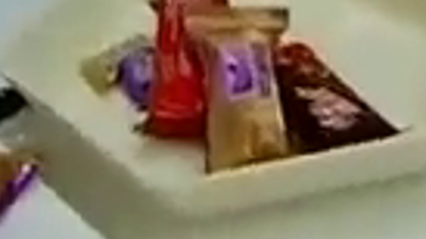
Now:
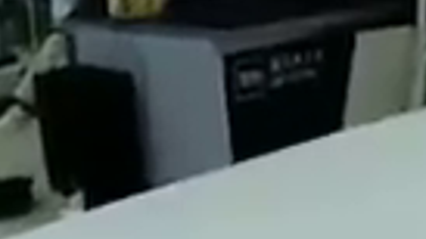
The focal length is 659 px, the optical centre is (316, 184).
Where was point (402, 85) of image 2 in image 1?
out of view
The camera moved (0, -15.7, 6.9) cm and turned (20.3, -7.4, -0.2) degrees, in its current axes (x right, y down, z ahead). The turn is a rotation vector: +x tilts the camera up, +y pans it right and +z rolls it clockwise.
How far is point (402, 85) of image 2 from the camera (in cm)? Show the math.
Same point in image 1: out of view, so can't triangulate
Depth ~ 266.7 cm
